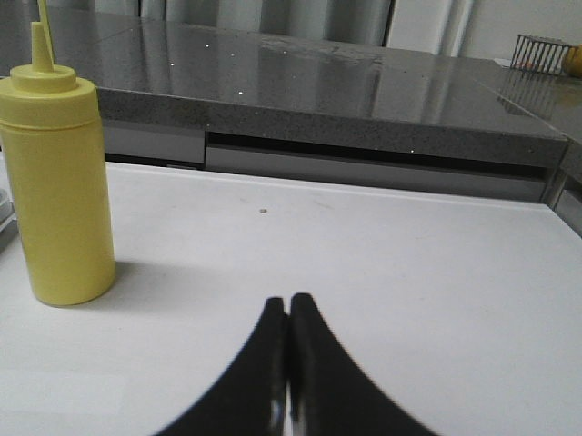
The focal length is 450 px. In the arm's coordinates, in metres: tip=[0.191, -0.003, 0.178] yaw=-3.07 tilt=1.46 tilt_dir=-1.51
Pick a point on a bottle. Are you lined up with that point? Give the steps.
Bottle: at (57, 186)
Where the gripper would land if it went straight down: below the picture
Gap right in the picture ≈ -0.150 m
Gap up in the picture ≈ 0.175 m
Picture right, in the arm's axes = (cos(yaw), sin(yaw)) = (cos(-3.07), sin(-3.07)) = (-0.997, -0.072)
Picture up, in the arm's axes = (-sin(yaw), cos(yaw)) = (0.072, -0.997)
Move = gap right × picture right + gap up × picture up = -0.150 × (-0.997, -0.072) + 0.175 × (0.072, -0.997) = (0.162, -0.164) m
Goal = tip + move = (0.191, -0.003) + (0.162, -0.164) = (0.353, -0.167) m
Distance to move = √(0.162² + (-0.164)²) = 0.231 m
Lined up (within 0.02 m)? 0.231 ≥ 0.02, so no
